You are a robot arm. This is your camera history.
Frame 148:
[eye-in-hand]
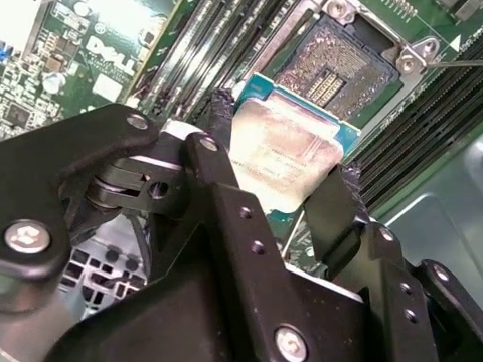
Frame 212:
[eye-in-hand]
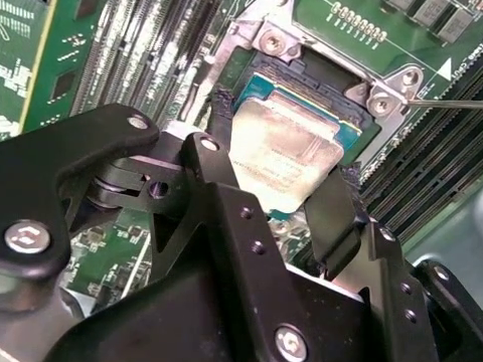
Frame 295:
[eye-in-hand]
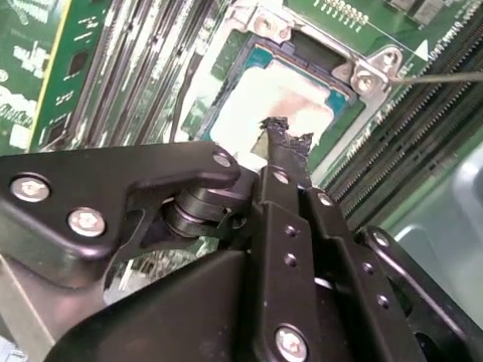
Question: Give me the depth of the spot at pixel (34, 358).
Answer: 2.5 inches.

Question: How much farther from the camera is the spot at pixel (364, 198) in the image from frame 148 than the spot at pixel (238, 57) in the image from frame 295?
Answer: 3.6 inches.

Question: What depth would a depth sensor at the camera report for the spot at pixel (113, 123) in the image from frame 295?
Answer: 7.1 inches.

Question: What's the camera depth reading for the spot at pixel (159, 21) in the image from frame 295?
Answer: 6.0 inches.

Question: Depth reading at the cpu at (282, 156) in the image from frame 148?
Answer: 5.7 inches.

